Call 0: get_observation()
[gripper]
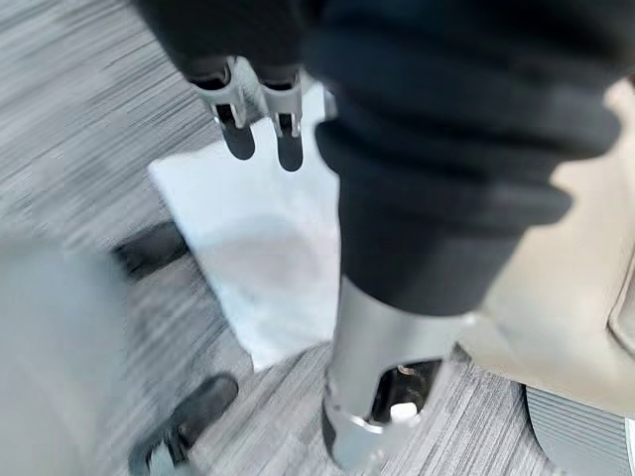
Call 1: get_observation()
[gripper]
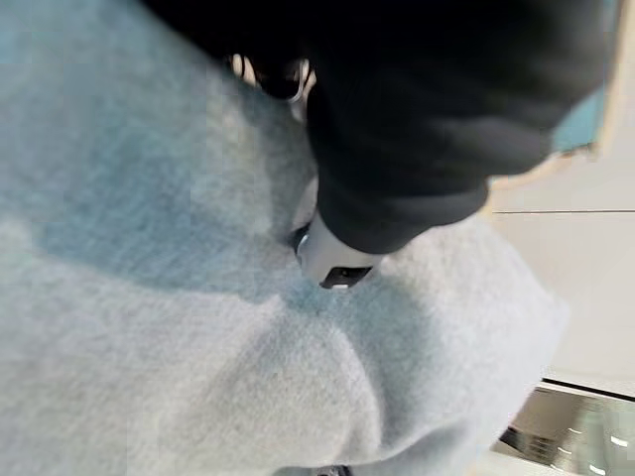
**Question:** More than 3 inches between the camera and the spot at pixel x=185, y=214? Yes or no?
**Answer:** yes

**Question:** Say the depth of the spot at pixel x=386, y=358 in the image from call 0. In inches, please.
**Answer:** roughly 2.9 inches

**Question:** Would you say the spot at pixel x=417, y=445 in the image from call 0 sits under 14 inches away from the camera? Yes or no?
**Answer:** no

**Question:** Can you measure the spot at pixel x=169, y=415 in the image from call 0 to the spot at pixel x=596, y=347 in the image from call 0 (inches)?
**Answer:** roughly 26.0 inches

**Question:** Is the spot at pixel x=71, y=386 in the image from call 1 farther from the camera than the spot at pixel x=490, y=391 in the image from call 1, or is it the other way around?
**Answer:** the spot at pixel x=490, y=391 in the image from call 1

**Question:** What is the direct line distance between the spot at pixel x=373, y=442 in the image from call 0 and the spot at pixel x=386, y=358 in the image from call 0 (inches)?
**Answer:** roughly 1.3 inches

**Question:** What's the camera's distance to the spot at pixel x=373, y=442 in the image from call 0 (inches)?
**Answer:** roughly 3.5 inches

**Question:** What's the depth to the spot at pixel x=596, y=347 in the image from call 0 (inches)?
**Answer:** roughly 16.7 inches

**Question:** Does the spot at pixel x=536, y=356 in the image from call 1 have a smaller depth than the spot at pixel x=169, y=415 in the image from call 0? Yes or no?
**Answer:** yes

